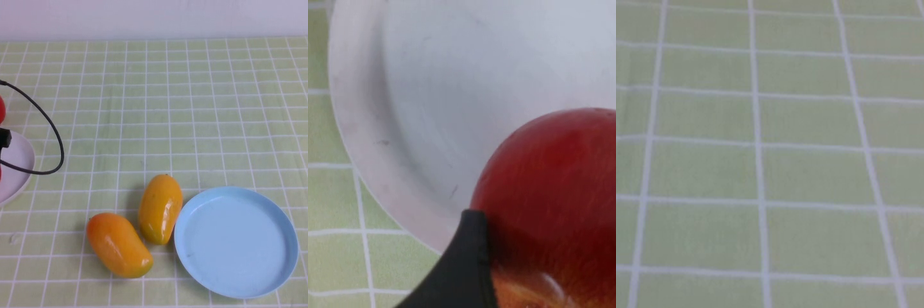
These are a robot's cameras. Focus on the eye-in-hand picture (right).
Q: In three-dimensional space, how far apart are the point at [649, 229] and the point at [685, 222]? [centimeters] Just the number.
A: 1.5
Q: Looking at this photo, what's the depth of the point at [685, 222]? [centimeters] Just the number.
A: 32.8
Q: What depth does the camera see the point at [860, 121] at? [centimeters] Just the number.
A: 39.7
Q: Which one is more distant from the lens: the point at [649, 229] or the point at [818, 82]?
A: point at [818, 82]
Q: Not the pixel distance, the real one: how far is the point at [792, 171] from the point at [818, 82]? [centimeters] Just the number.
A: 7.5
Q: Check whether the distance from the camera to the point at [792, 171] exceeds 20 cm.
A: yes
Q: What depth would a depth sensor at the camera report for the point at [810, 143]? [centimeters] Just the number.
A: 38.0
